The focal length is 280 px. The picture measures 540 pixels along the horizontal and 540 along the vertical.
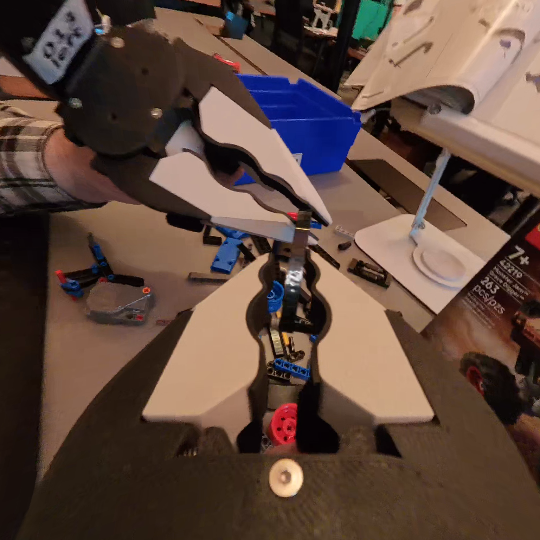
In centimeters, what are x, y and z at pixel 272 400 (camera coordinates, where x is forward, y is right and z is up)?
(23.3, 0.4, -11.0)

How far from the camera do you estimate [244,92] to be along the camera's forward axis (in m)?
0.168

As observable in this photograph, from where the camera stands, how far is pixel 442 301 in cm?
34.0

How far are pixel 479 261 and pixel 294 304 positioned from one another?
1.332 feet

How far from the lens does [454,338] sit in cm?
23.5

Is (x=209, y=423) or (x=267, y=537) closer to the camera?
(x=267, y=537)

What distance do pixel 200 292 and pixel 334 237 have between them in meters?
0.207

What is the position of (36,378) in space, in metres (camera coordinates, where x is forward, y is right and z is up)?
(0.221, -0.172, -0.081)

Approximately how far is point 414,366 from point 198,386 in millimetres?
56

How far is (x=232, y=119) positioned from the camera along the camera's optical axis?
16.8 centimetres

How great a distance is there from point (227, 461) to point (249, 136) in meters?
0.161

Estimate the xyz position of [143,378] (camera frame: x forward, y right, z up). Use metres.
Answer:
(0.072, -0.031, -0.027)

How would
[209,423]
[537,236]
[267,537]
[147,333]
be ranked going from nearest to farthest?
[267,537] → [209,423] → [537,236] → [147,333]

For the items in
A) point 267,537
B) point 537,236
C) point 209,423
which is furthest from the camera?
point 537,236

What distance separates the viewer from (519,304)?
0.606 feet

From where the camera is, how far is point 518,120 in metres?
0.254

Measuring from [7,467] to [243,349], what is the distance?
0.664ft

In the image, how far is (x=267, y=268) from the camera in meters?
0.119

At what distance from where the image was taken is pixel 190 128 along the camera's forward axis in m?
0.185

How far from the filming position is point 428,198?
386 millimetres

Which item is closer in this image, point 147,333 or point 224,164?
point 224,164

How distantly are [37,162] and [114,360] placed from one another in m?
0.183

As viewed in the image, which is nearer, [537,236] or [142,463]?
[142,463]
